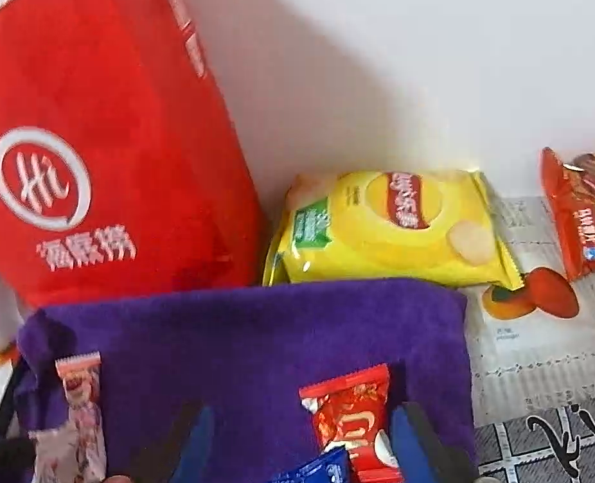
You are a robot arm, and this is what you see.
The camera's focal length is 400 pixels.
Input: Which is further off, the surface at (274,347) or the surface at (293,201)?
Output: surface at (293,201)
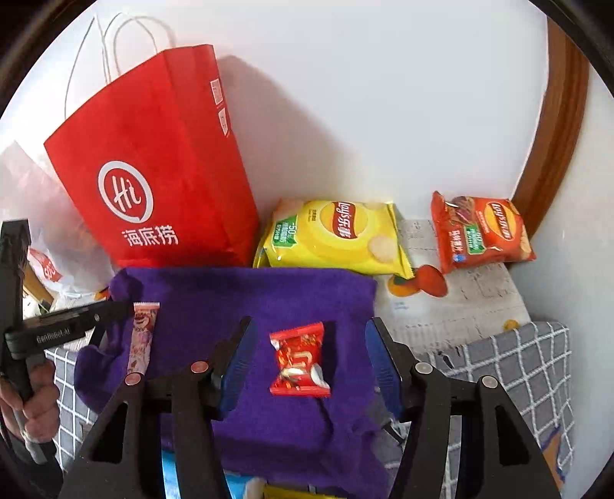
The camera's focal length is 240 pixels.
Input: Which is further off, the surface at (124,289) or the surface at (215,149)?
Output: surface at (124,289)
